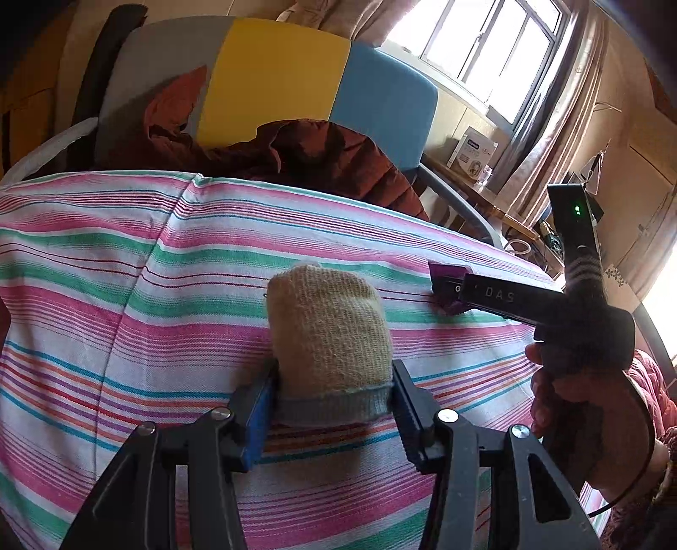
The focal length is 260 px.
distance from camera to pixel column 481, row 349?
[A] 20.4 centimetres
[B] 9.6 centimetres
[C] 43.8 centimetres
Answer: A
camera to pixel column 217, row 243 distance pls
[A] 17.2 centimetres
[B] 36.5 centimetres
Answer: A
Find the distance between pixel column 326, row 312 and the camera.
[A] 10.6 centimetres
[B] 5.7 centimetres
[C] 19.7 centimetres
Answer: A
Tell me which of pixel column 139, row 197 and pixel column 495, row 342 sits nearer to the lens.
[A] pixel column 495, row 342
[B] pixel column 139, row 197
Answer: B
Say the depth of pixel column 501, row 188.
[A] 217.7 centimetres
[B] 127.5 centimetres
Answer: B
distance from camera to pixel column 115, row 318?
[A] 5.8 centimetres
[B] 3.3 centimetres
[C] 1.8 centimetres
[D] 10.3 centimetres
Answer: D
